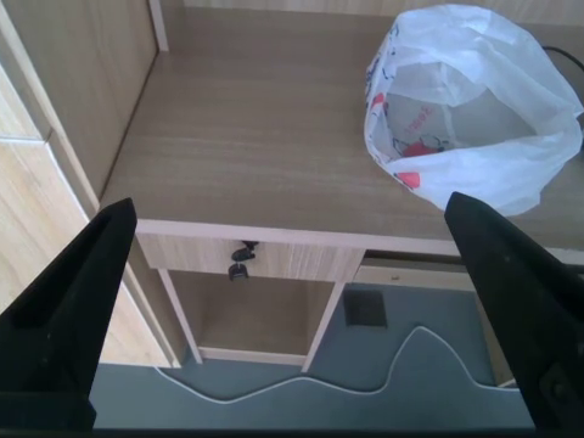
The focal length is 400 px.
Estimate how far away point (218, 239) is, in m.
0.491
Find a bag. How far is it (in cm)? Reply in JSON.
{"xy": [472, 110], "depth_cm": 56.0}
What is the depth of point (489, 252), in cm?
10.4
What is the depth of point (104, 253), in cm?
10.4
